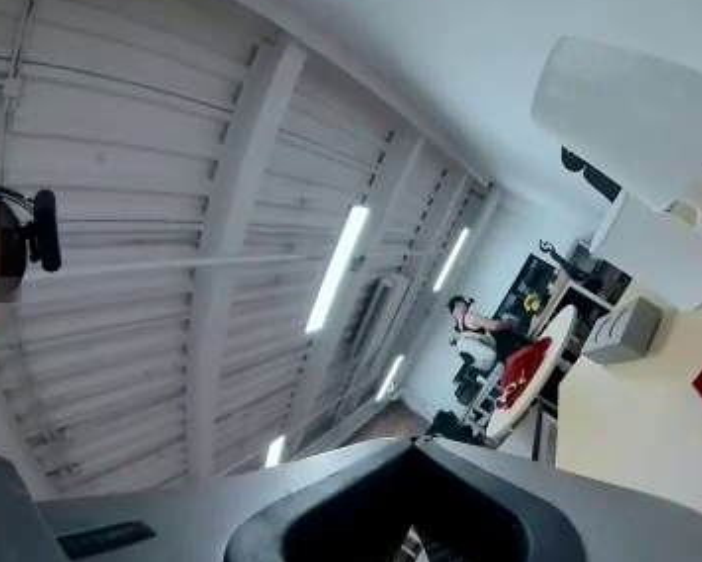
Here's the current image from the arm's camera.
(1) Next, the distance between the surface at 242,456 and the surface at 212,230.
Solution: 13.4 feet
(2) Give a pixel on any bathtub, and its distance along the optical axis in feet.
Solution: I'd need a view that shows the bathtub, and this one doesn't.
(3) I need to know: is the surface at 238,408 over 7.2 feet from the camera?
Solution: Yes
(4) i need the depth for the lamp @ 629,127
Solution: 0.6 feet
